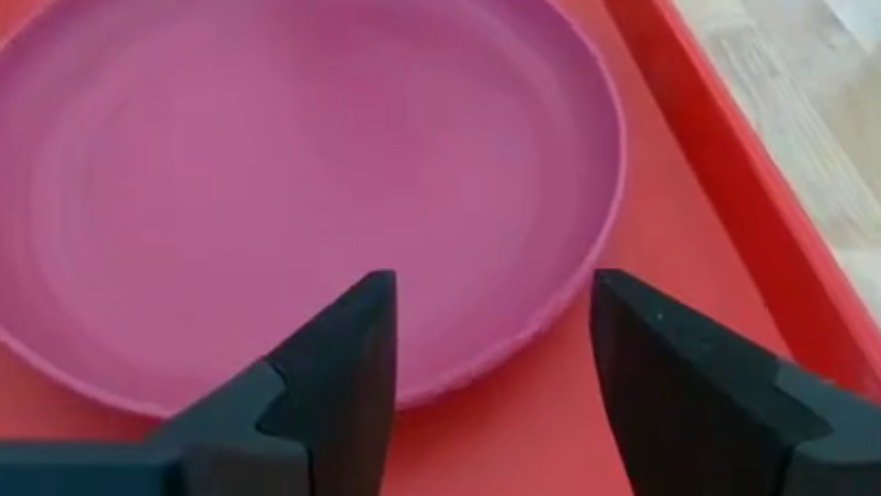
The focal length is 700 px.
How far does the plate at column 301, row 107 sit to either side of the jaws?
Something like 2.5 inches left.
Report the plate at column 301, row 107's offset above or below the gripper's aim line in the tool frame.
For the arm to point straight at the plate at column 301, row 107, its up/down shift in the tool frame is 1.0 inches down.
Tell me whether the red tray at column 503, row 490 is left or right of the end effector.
Right, I think.
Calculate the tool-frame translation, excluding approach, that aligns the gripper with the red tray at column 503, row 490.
The gripper should go 0.6 inches right and 4.4 inches down.
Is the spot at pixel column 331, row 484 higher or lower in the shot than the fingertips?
In the shot, the spot at pixel column 331, row 484 appears lower than the fingertips.
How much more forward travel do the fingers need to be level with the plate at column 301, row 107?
8.1 inches ahead.
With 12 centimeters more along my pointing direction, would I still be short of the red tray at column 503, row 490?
Nope.
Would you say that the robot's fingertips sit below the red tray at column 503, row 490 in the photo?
Nope.
